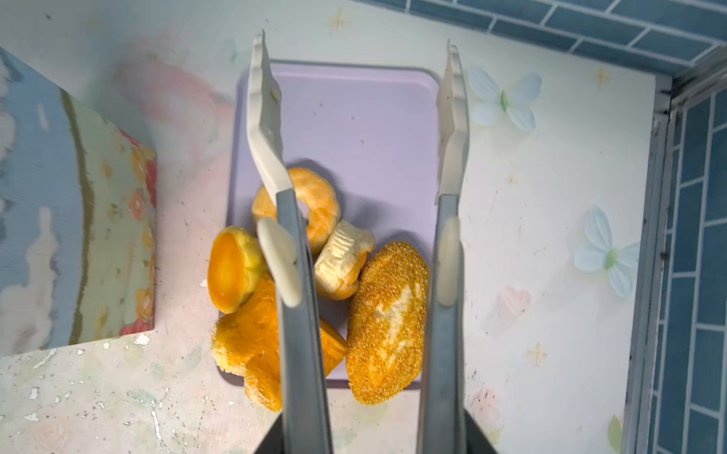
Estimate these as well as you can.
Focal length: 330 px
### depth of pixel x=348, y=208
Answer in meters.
0.427 meters

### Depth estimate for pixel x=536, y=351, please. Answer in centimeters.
41.1 centimeters

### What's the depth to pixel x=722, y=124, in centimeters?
44.1 centimeters

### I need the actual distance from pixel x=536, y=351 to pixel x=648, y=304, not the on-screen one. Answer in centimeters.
17.7 centimeters

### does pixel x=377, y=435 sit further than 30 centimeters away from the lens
Yes

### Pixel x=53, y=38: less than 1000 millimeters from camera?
Yes

